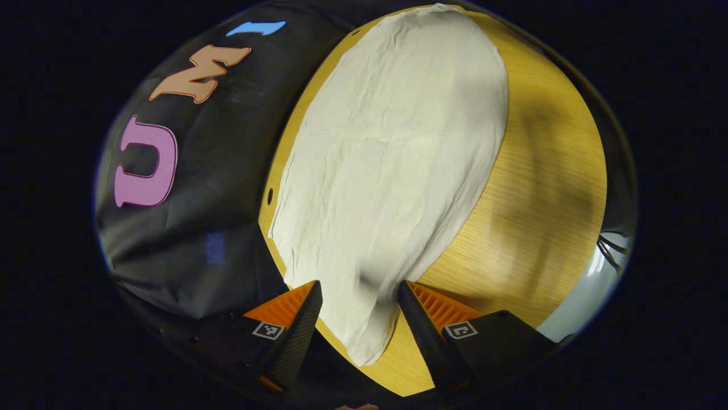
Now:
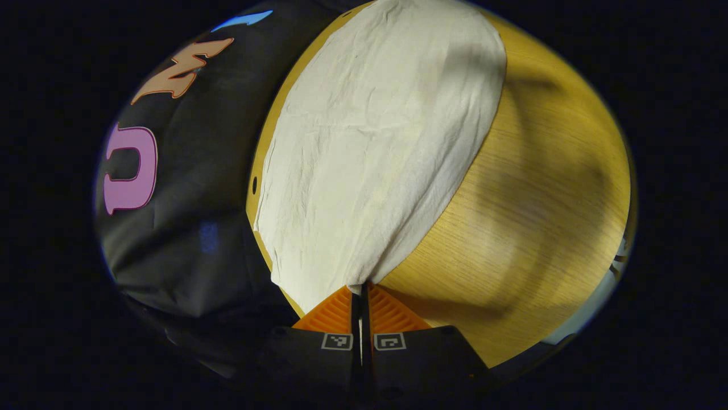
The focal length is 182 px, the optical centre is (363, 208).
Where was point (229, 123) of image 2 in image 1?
[248, 136]
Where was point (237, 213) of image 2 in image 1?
[249, 224]
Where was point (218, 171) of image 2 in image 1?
[235, 181]
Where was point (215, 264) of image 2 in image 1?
[224, 270]
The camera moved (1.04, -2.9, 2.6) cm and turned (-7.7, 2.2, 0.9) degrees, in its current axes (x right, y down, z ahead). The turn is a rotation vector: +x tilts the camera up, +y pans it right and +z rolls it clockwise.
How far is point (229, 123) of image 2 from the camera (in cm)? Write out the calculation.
In image 1: (248, 136)
Lens distortion: too large to triangulate
Depth ≈ 38.8 cm
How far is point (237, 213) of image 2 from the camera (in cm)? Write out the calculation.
In image 1: (249, 224)
Lens distortion: too large to triangulate
Depth ≈ 53.8 cm
